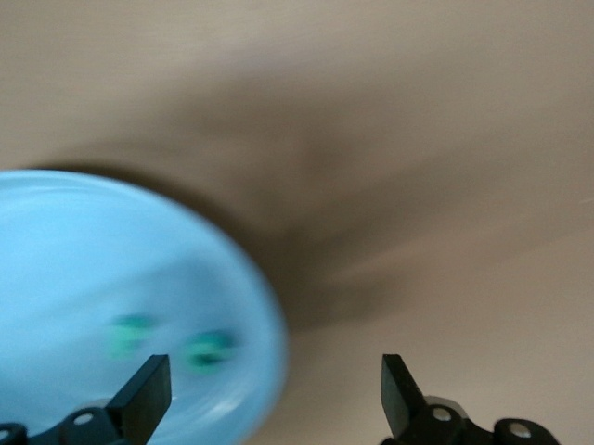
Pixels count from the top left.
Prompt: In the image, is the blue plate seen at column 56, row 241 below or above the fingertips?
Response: Above

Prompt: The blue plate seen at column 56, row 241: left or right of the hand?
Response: Left

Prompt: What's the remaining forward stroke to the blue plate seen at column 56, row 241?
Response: 1.5 cm

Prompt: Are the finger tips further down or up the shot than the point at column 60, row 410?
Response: Up

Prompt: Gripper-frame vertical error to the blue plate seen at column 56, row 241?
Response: 5.4 cm up

